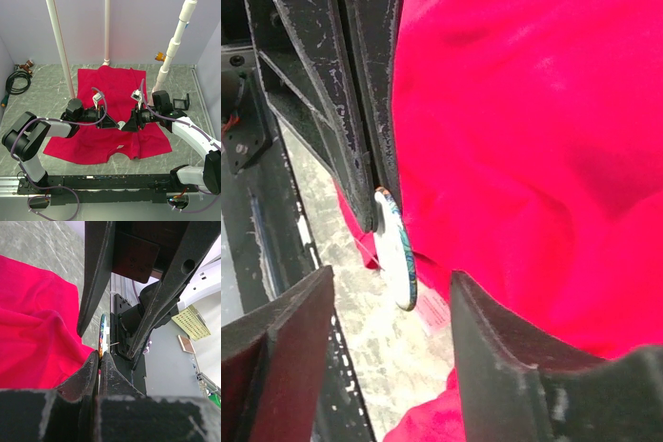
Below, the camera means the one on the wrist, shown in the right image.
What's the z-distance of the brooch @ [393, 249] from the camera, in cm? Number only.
13.8
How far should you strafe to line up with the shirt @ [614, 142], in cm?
right: 13.2
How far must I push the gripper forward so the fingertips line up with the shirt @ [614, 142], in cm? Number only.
11.8
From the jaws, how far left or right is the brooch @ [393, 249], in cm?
right: 0.2
